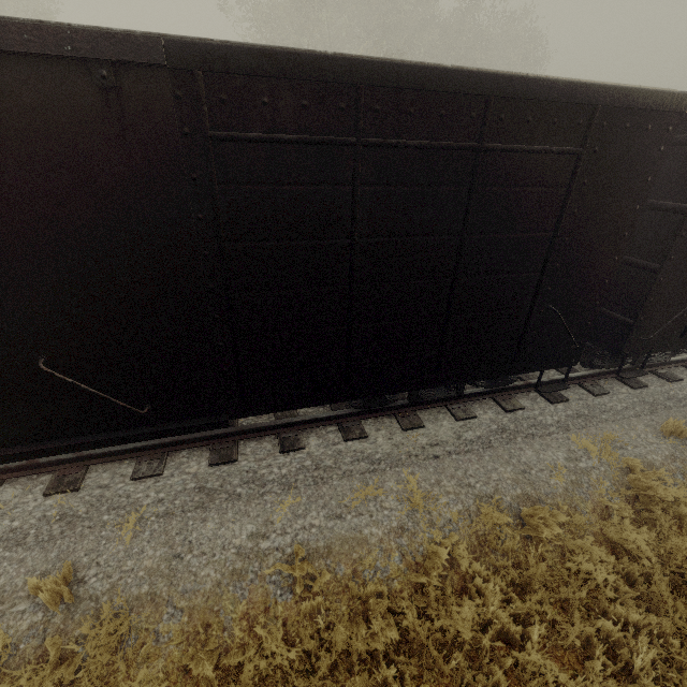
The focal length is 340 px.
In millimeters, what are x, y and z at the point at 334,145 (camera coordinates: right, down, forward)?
(-84, -1819, 3154)

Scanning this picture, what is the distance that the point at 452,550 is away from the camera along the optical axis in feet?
14.8

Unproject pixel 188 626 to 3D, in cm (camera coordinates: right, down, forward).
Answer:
(-168, 306, 372)

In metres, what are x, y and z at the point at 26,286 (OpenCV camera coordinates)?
(-2.78, -0.50, 3.02)

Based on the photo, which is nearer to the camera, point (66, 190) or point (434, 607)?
point (66, 190)

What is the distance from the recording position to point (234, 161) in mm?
3021

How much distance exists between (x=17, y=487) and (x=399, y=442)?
5455 mm

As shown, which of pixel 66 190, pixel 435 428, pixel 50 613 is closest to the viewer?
pixel 66 190

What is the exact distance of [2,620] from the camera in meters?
3.52

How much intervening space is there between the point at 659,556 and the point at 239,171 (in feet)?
22.6

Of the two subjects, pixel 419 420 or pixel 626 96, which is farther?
pixel 419 420

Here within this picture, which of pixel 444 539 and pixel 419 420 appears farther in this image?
pixel 419 420

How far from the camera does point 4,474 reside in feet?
15.6

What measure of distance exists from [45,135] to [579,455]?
7.69 m

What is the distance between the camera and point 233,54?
2.64 metres

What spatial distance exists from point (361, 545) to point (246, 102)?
16.2 ft

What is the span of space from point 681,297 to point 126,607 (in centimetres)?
881

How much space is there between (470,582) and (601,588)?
171 cm

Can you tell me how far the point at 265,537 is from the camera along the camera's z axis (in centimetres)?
434

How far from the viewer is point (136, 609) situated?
146 inches

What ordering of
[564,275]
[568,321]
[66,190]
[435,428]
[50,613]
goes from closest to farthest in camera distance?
[66,190] → [50,613] → [564,275] → [568,321] → [435,428]

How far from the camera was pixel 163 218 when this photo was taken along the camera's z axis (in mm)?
3057

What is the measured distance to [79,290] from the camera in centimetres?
315
